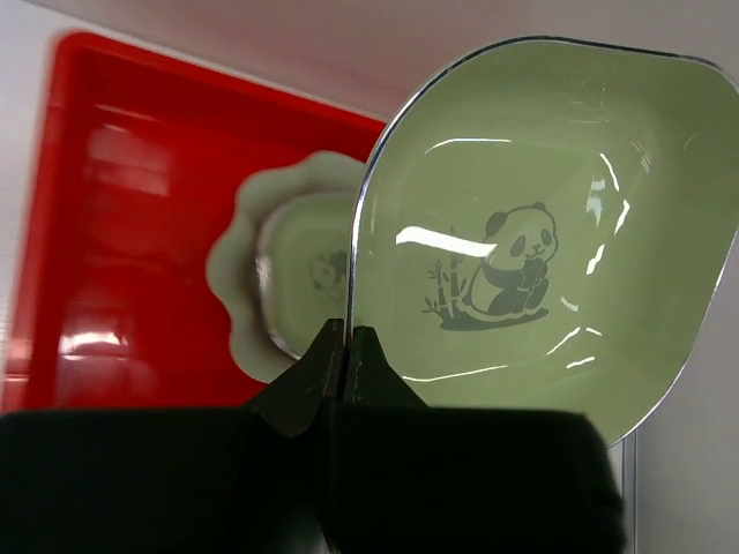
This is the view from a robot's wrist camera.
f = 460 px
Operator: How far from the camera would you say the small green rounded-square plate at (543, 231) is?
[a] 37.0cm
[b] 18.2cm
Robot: [b]
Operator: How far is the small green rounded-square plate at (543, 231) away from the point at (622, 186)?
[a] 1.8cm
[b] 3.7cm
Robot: [b]
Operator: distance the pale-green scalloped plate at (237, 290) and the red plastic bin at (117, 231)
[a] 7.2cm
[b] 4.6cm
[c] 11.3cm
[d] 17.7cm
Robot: [c]
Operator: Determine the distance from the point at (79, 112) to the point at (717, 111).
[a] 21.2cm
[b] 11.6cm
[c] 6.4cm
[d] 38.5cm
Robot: [d]
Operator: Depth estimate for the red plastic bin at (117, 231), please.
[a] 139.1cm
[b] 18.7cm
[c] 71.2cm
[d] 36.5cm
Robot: [d]
